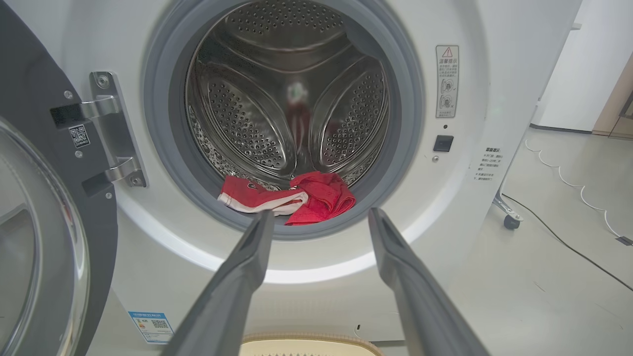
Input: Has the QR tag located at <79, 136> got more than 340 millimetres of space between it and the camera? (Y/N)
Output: N
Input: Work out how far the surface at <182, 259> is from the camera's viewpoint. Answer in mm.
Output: 353
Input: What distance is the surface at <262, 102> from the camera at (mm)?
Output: 578
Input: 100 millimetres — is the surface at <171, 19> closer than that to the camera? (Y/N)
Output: N
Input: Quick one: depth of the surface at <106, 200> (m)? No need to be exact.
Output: 0.25
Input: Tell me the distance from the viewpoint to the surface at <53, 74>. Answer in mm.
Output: 184
